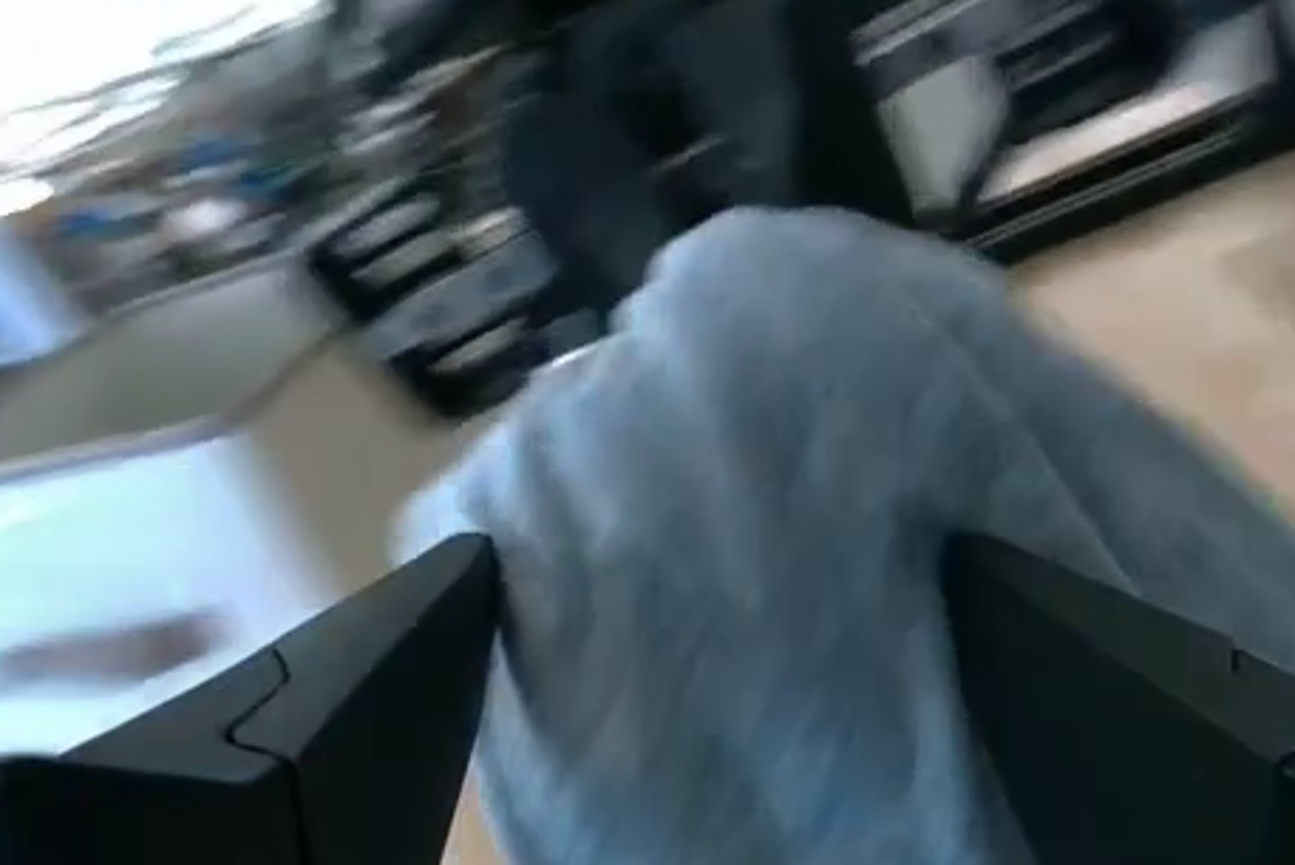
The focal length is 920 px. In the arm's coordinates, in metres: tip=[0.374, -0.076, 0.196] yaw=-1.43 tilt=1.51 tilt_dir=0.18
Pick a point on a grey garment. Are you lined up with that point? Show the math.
Grey garment: at (814, 494)
Spot straight below the gripper: (734, 580)
Offset right in the image ≈ 0.013 m
Offset up in the image ≈ -0.001 m
Image right, in the arm's axes = (cos(yaw), sin(yaw)) = (cos(-1.43), sin(-1.43)) = (0.140, -0.990)
Image up, in the arm's axes = (-sin(yaw), cos(yaw)) = (0.990, 0.140)
Move = offset right · image right + offset up · image up = 0.013 · (0.140, -0.990) + (-0.001) · (0.990, 0.140) = (0.001, -0.013) m
Goal = tip + move = (0.374, -0.076) + (0.001, -0.013) = (0.375, -0.089) m
Distance to move = √(0.001² + (-0.013)²) = 0.013 m
Lined up (within 0.02 m)? 0.013 < 0.02, so yes
